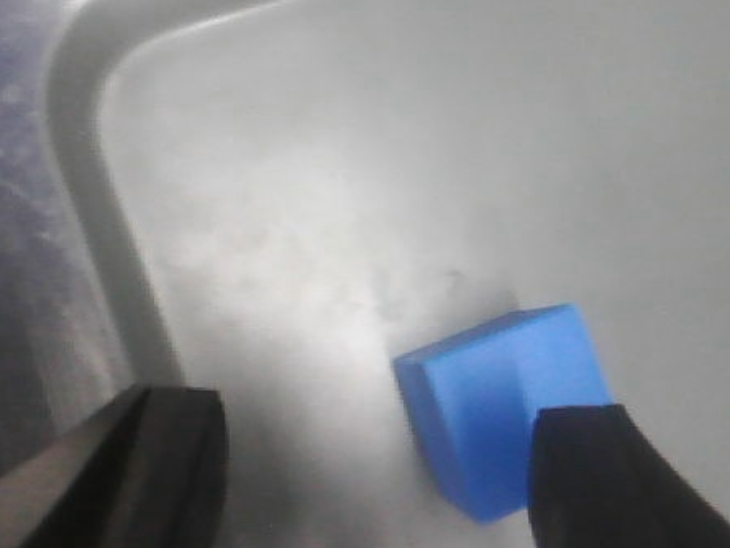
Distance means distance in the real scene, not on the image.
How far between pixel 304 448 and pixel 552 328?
0.222 ft

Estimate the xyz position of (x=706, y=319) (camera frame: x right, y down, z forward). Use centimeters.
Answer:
(8.9, 1.2, 21.2)

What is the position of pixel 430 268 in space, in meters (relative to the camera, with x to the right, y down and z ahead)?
(0.017, -0.002, 0.204)

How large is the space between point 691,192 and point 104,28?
0.502ft

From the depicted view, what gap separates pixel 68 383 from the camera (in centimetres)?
19.4

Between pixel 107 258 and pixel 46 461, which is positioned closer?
pixel 46 461

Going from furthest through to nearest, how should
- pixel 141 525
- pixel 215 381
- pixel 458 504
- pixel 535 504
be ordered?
pixel 215 381 > pixel 458 504 > pixel 535 504 > pixel 141 525

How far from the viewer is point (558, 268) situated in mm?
208

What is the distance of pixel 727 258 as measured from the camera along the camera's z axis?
0.706 feet

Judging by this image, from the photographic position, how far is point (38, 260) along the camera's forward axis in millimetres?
195

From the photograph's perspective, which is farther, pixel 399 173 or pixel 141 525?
pixel 399 173

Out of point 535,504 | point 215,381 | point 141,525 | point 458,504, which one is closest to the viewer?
point 141,525

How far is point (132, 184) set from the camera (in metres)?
0.20

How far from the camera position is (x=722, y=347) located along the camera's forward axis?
8.37 inches

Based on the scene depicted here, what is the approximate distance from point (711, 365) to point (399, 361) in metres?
0.08

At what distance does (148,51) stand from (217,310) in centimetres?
6.5

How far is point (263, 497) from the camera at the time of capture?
0.19 metres

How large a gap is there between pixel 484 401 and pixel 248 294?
0.07m

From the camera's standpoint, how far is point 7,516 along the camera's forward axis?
0.263 feet

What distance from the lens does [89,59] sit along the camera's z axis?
7.43 inches

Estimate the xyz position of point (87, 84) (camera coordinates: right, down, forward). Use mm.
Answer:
(-65, -44, 191)

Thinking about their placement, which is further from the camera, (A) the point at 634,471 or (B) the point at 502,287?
(B) the point at 502,287

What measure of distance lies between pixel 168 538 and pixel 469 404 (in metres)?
0.09
